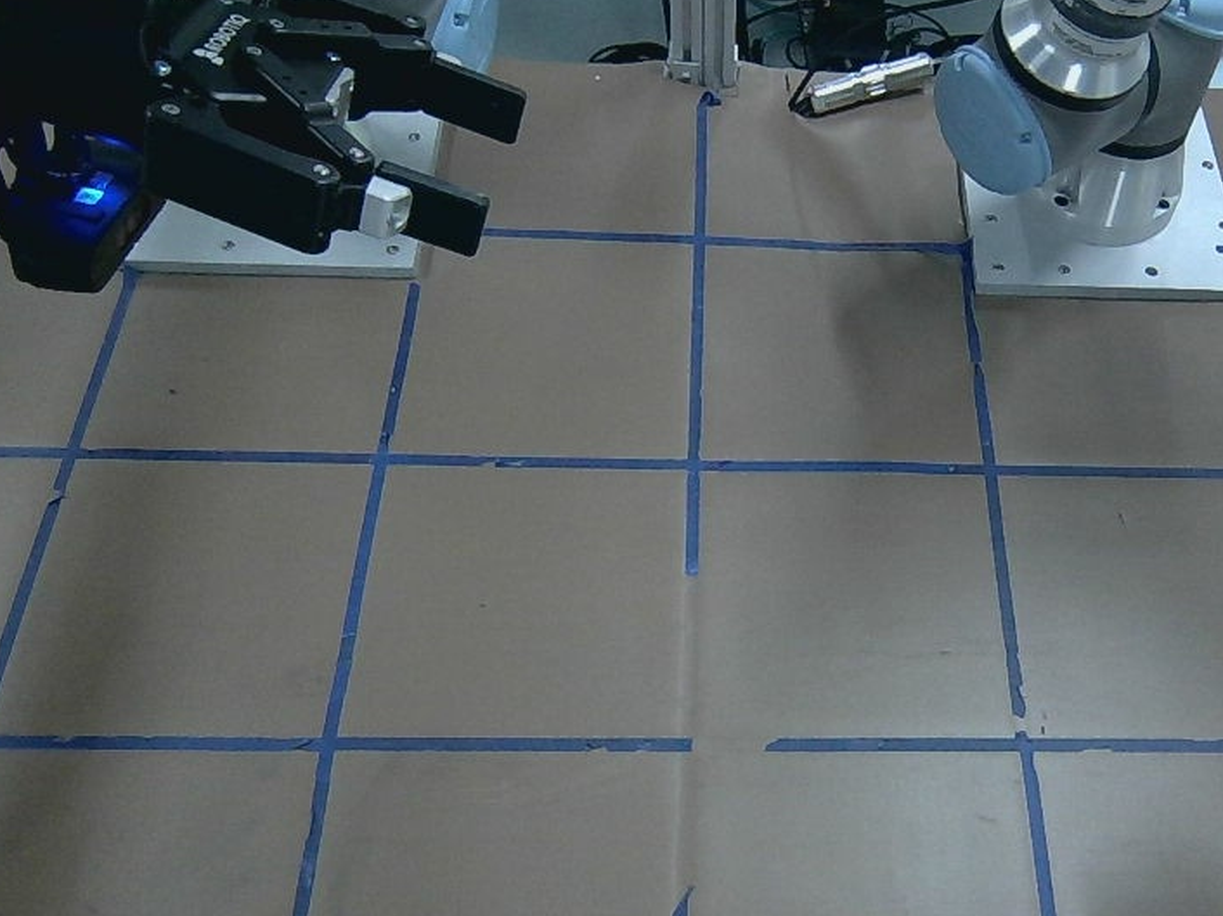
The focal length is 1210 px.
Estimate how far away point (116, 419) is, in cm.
96.3
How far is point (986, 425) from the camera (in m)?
1.00
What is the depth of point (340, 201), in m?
0.39
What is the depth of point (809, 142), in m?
1.15
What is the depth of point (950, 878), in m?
0.81
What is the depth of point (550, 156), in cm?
114.0
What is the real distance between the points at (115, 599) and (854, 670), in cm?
54.7
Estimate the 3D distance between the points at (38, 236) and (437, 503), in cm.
50.7
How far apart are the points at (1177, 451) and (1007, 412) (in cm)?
14.3
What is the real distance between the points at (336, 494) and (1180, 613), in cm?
65.8
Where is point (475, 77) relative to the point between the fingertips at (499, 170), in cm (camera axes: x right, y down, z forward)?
-1.4, -4.3, 2.0
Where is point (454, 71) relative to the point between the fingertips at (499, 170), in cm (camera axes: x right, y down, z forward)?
-2.2, -4.5, 1.7
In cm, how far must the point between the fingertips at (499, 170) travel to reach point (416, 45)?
6.7
